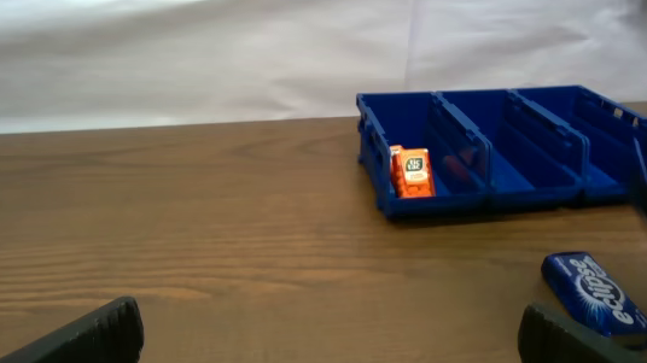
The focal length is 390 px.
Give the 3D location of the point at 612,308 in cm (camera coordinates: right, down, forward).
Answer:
(20.1, 8.8, 27.0)

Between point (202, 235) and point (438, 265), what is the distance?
0.733 feet

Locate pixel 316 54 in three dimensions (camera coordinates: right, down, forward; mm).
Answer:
(-10, -184, 568)

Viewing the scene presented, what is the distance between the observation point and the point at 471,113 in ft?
1.657

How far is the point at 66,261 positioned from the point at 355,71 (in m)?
0.436

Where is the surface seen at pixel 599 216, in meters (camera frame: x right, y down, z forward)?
(0.286, 0.036, 0.403)

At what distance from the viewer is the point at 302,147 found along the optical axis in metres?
0.537

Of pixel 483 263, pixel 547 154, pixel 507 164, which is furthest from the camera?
pixel 507 164

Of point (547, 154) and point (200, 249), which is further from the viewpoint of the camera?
point (547, 154)

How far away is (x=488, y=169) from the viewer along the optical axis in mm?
370

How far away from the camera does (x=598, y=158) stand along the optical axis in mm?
470

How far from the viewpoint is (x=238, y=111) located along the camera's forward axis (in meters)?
0.599

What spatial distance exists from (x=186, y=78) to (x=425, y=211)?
39.1cm

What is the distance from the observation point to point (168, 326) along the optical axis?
0.956ft

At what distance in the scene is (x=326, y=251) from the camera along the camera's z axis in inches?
14.24

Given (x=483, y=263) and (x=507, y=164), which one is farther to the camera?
(x=507, y=164)

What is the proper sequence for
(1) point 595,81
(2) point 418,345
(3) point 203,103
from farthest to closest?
(1) point 595,81 → (3) point 203,103 → (2) point 418,345

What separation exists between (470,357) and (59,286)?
1.078 feet

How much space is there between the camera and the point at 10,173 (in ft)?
1.571

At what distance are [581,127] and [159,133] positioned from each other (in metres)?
0.575

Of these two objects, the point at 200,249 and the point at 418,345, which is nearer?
the point at 418,345

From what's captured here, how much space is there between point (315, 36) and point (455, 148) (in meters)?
0.265

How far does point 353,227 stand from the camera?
1.284ft
